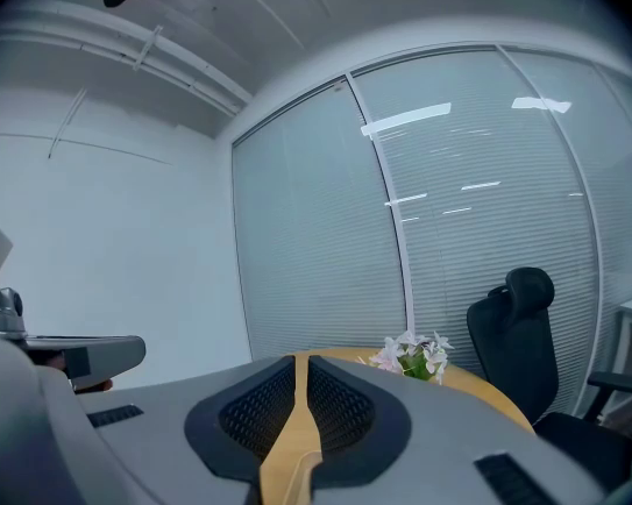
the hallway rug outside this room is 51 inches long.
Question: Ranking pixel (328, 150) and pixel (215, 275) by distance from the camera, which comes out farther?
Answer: pixel (215, 275)

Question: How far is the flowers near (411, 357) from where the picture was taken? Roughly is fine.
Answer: 345 millimeters

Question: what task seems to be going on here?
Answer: unclear, maybe something with the flowers

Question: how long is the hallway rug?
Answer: the hallway rug is 51 inches long.

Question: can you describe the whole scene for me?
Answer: a grey and black gripper fills the bottom of the view, with a yellowish table just beyond it and a bunch of white and pale pink flowers on it. a black office chair with a headrest is on the right. behind them are tall glass panels with blinds, and a plain white wall is on the left.

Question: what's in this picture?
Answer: a wide-angle view from a gripper in an office-like room, with a wooden-looking table, some pale flowers and a black chair in front of glass panels with blinds.

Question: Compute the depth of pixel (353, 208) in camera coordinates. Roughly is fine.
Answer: 844 millimeters

